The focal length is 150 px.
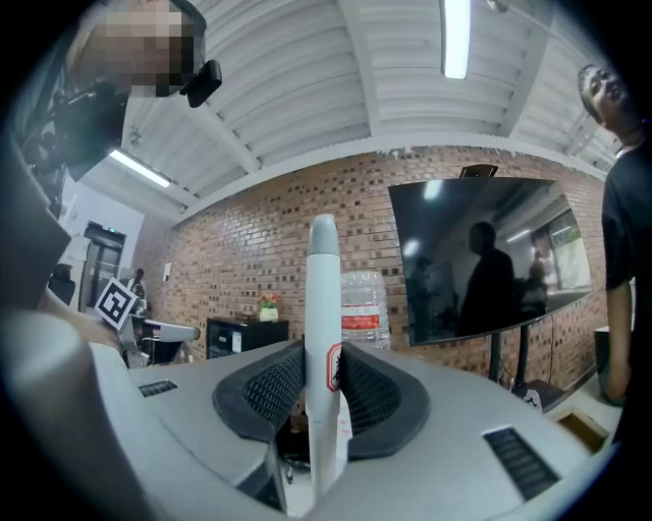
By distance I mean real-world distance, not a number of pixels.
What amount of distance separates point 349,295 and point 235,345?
677 millimetres

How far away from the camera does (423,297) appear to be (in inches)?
21.37

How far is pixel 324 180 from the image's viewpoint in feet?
4.45

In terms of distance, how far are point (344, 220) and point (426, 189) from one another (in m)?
0.65

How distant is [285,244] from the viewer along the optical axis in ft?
4.26

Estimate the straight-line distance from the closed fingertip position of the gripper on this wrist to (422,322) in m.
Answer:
0.60

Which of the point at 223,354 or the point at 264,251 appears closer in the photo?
the point at 223,354

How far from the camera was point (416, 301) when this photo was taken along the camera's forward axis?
21.62 inches

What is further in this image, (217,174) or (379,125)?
(217,174)

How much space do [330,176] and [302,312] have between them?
122.8 cm

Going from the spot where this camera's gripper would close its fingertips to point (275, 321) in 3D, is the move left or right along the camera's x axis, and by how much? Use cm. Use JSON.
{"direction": "left", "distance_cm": 32.7}

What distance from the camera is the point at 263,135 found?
148.0 centimetres

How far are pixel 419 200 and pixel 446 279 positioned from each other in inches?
14.77

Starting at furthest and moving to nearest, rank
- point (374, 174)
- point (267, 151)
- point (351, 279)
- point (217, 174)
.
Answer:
1. point (217, 174)
2. point (267, 151)
3. point (374, 174)
4. point (351, 279)

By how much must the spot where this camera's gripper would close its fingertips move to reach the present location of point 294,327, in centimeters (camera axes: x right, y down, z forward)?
(-22.2, 45.7, 97.8)

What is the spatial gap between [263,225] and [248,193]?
2.017ft

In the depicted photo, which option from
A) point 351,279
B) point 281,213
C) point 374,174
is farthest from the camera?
point 281,213

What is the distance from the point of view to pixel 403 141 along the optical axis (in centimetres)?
121.5

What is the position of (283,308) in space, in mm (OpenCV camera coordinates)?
(-327, 389, 1150)

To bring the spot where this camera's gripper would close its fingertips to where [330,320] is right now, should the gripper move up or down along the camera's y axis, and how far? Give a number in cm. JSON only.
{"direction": "up", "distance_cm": 2.0}

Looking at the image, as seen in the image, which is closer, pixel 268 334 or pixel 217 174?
pixel 268 334

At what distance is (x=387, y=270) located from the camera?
3.255 ft

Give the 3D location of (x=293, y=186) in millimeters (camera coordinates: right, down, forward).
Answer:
(-321, -735, 1457)

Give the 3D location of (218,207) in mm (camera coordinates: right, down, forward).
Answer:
(-1501, -732, 1845)

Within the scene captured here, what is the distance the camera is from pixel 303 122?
1368 mm

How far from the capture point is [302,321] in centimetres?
108.1

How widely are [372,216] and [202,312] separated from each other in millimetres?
2047
